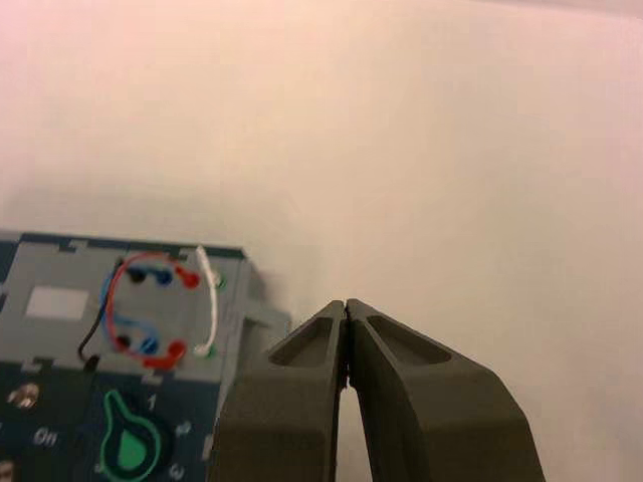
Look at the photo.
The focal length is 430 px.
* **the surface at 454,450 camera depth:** 6.9 centimetres
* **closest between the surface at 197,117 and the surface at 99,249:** the surface at 99,249
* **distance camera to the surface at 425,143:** 49.1 centimetres
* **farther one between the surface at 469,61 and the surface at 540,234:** the surface at 469,61
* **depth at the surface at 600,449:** 37.6 centimetres
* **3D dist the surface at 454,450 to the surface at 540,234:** 43.3 centimetres
